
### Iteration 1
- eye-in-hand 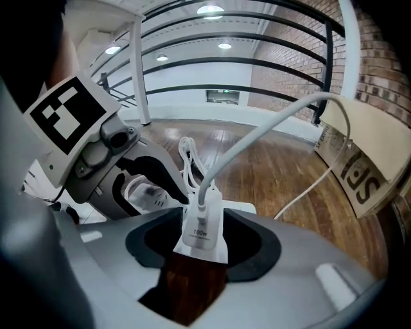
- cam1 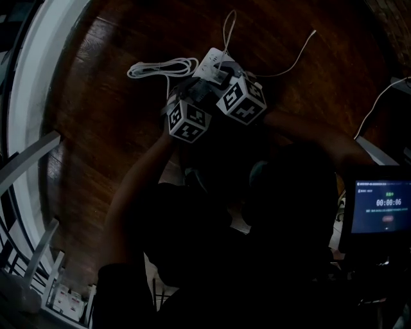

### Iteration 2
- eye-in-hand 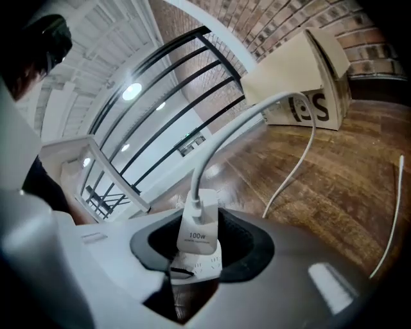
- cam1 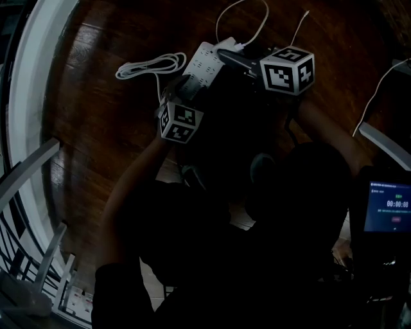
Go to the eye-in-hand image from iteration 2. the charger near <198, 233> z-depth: 8.3 cm.
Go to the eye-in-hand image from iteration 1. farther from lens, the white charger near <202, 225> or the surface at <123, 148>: The white charger near <202, 225>.
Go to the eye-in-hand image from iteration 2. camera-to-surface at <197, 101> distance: 63.1 cm.
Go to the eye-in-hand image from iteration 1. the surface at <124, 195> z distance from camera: 16.8 cm.
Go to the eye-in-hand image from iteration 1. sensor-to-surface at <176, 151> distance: 31.7 cm.
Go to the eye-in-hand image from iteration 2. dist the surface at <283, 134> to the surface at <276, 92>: 16.7 cm.
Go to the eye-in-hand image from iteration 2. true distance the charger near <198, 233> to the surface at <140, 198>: 74.1 cm.
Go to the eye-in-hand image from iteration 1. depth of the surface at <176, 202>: 16.9 cm.
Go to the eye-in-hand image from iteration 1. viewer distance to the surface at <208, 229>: 13.6 cm.
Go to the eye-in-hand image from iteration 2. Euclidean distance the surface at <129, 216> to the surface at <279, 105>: 147.1 cm.
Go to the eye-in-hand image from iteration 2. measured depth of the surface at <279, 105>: 31.0 cm.
